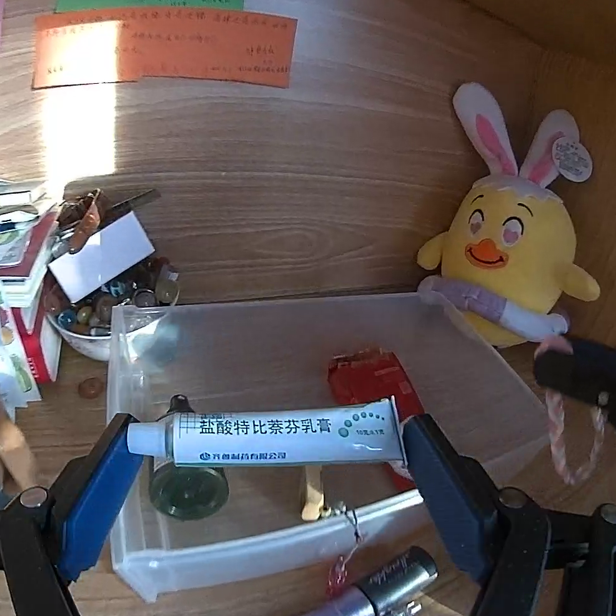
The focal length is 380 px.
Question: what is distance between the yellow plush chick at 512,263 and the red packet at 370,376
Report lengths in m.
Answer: Roughly 0.179 meters in a straight line.

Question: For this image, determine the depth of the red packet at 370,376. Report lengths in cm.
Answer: Close to 28.1 centimeters.

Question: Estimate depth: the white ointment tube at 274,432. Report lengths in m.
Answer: Somewhere near 0.103 meters.

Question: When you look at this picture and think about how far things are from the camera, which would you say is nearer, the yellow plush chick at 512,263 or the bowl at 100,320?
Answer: Closer: the bowl

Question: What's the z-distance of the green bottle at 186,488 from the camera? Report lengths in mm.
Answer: 173 millimeters.

